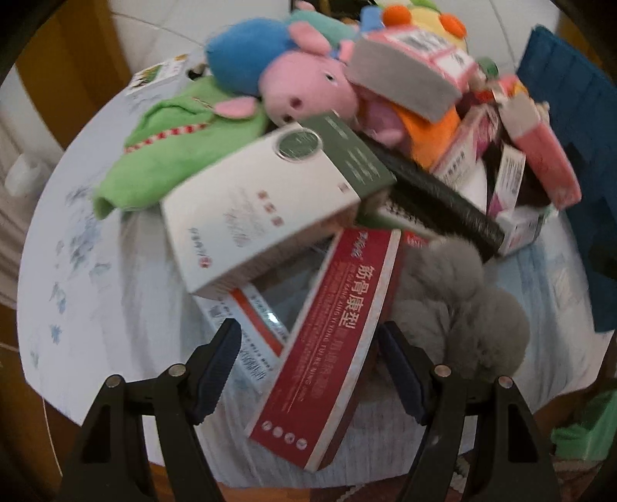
- Next: depth of the point at (130, 245) minus depth of the point at (245, 143).
[1] 2.8 cm [2] 4.2 cm
- [1]
- Next: depth of the point at (241, 123) minus depth of the point at (405, 298).
[1] 9.4 cm [2] 4.8 cm [3] 18.5 cm
- [2]
- Estimate how far from the lens the point at (439, 275) is.
[1] 12.7 cm [2] 7.9 cm [3] 20.6 cm [4] 4.9 cm
- [1]
- Report the depth value at the point at (221, 447).
[1] 6.0 cm [2] 27.8 cm [3] 2.8 cm [4] 12.9 cm
- [4]
